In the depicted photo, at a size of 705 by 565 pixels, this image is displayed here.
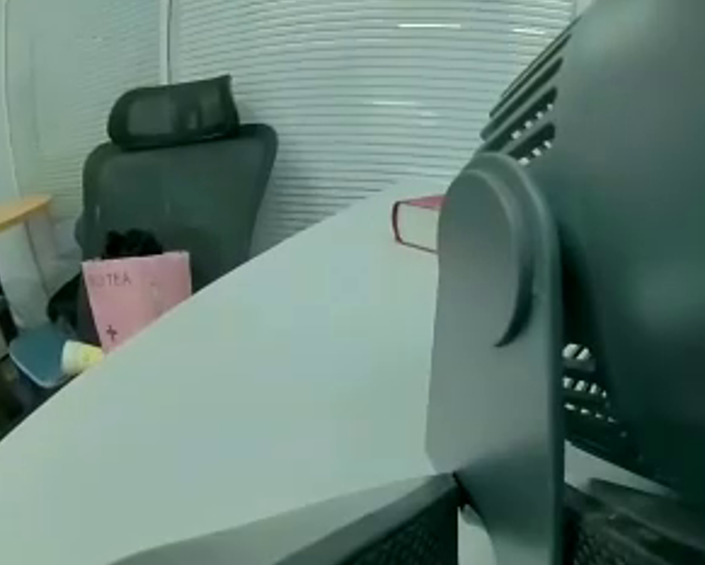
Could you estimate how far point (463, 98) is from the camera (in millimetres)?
781

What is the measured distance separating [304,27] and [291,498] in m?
1.019

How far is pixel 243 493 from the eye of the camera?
0.154m

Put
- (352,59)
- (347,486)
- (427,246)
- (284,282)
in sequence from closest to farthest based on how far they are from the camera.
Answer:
(347,486)
(284,282)
(427,246)
(352,59)

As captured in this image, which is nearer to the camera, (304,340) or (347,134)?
(304,340)

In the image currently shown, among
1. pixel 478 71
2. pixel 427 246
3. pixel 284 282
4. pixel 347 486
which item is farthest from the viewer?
pixel 478 71

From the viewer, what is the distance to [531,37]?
2.199 feet

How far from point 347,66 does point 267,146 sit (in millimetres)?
271

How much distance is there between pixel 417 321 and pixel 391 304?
1.40 inches

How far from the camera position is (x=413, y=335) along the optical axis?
0.253m

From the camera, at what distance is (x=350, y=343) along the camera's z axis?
25.5 cm

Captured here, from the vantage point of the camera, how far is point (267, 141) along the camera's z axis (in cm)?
91.8

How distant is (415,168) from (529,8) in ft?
1.520

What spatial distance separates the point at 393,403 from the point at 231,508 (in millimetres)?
94

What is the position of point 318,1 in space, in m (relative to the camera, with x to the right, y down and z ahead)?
(-0.129, -0.683, 0.823)

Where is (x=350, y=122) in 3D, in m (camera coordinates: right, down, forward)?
(-0.021, -0.397, 0.907)

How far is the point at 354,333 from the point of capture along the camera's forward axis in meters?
0.265

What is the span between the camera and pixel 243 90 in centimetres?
98.2

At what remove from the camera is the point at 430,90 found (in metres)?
0.806

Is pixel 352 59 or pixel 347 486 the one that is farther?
pixel 352 59

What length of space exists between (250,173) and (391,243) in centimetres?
58.4

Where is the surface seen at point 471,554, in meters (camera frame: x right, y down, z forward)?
(0.036, 0.099, 0.109)
